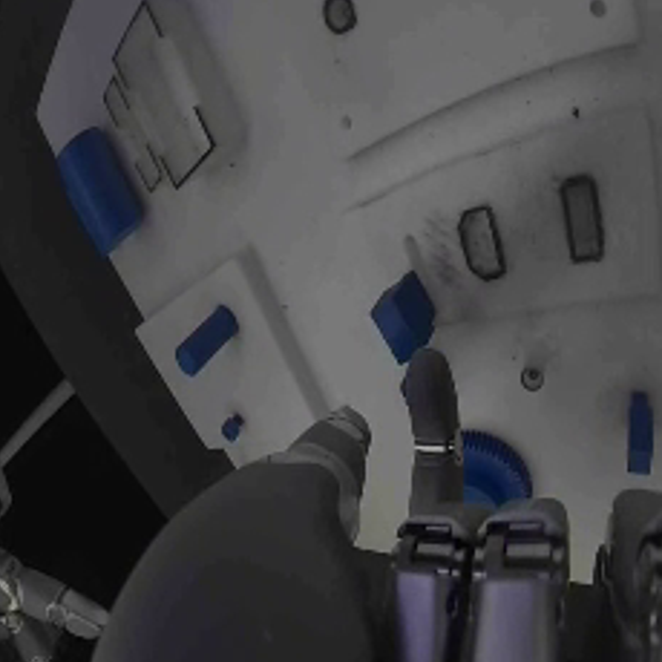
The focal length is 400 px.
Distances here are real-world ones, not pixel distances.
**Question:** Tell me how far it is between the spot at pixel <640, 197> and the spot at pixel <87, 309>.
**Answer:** 17.5 inches

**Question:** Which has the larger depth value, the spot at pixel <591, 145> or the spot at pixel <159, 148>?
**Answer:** the spot at pixel <159, 148>

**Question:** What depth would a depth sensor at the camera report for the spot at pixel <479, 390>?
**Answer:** 7.1 inches

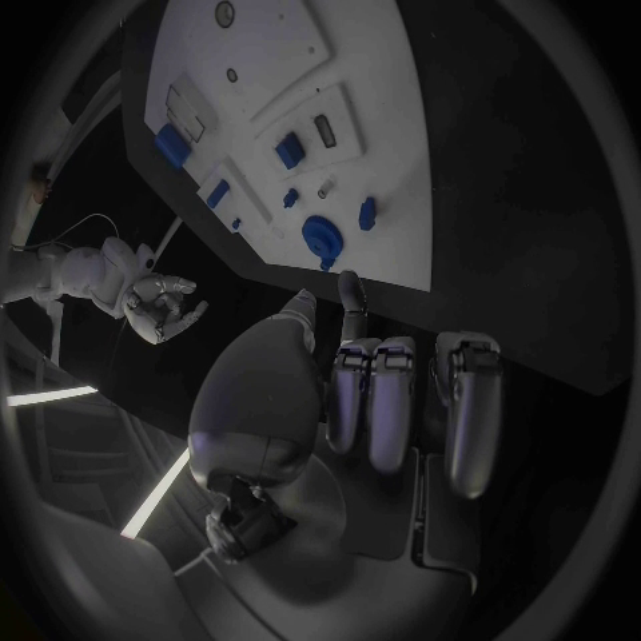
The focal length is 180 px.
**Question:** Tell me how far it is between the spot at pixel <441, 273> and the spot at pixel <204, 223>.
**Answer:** 22.4 inches

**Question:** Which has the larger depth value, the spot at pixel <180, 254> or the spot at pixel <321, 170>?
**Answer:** the spot at pixel <180, 254>

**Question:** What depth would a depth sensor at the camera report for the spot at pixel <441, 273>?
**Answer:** 7.8 inches

